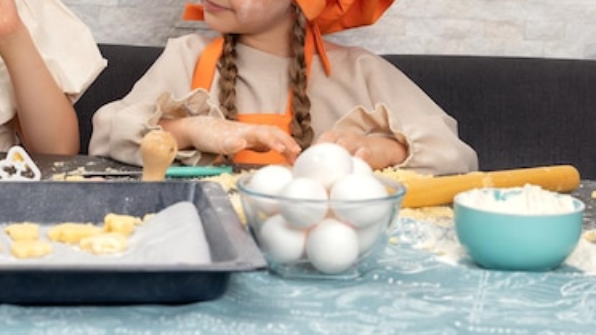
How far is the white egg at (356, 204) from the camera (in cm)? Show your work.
Edge pixels: (330, 205), (390, 205)
Physical size ≈ 5.1 cm
Size in the image = 390 - 330 = 60 px
Focal length ≈ 2340 px
Distance from the camera = focal length * physical size / size in the image = 2340 * 5.1 / 60 = 198.9 cm
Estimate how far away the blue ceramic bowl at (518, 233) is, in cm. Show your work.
Edge pixels: (454, 224), (583, 224)
Physical size ≈ 11.3 cm
Size in the image = 583 - 454 = 129 px
Distance from the camera = focal length * physical size / size in the image = 2340 * 11.3 / 129 = 205.0 cm
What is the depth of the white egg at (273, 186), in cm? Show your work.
Edge pixels: (284, 166), (261, 211)
Physical size ≈ 4.5 cm
Size in the image = sqrt((284 - 261)^2 + (211 - 166)^2) = 51 px
Distance from the camera = focal length * physical size / size in the image = 2340 * 4.5 / 51 = 206.5 cm
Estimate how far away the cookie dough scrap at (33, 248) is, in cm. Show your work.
Edge pixels: (10, 250), (51, 248)
Physical size ≈ 3.6 cm
Size in the image = sqrt((51 - 10)^2 + (250 - 248)^2) = 41 px
Distance from the camera = focal length * physical size / size in the image = 2340 * 3.6 / 41 = 205.5 cm
